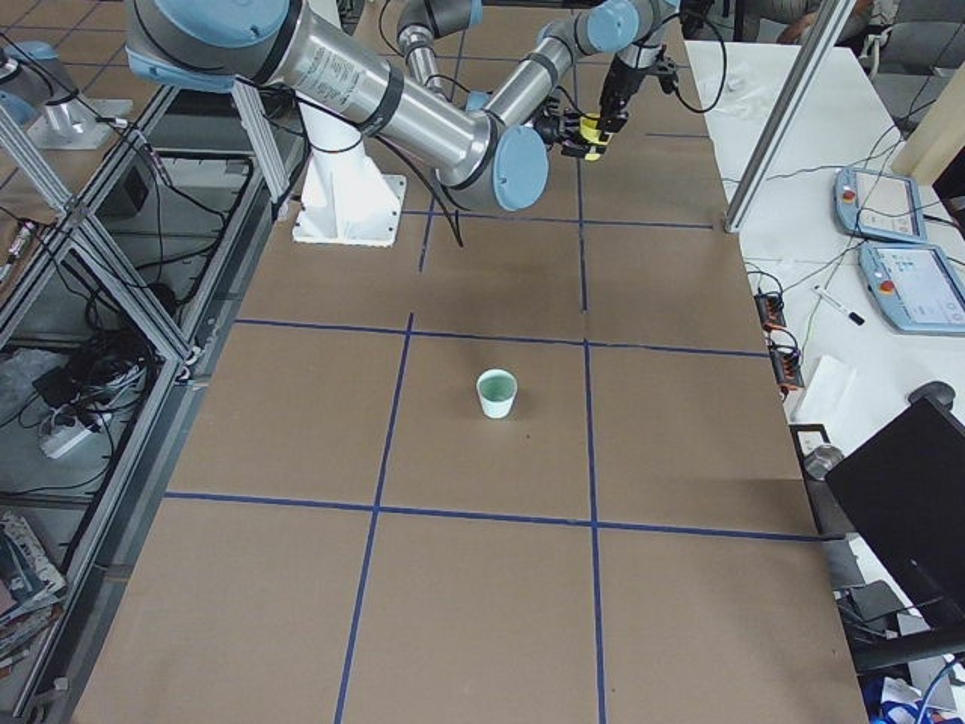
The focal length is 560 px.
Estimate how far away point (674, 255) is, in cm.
139.9
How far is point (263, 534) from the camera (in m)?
0.998
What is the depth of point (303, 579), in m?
0.951
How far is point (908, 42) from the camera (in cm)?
261.7
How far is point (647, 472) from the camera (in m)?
1.062
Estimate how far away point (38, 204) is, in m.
1.504
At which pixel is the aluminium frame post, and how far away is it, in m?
(830, 24), 1.014 m
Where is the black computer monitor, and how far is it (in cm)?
(902, 493), 83.2 cm
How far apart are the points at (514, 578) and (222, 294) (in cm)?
196.1
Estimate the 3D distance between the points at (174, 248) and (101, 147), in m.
0.790
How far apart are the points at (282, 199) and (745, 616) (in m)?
1.361
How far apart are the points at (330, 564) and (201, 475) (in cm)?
31.7
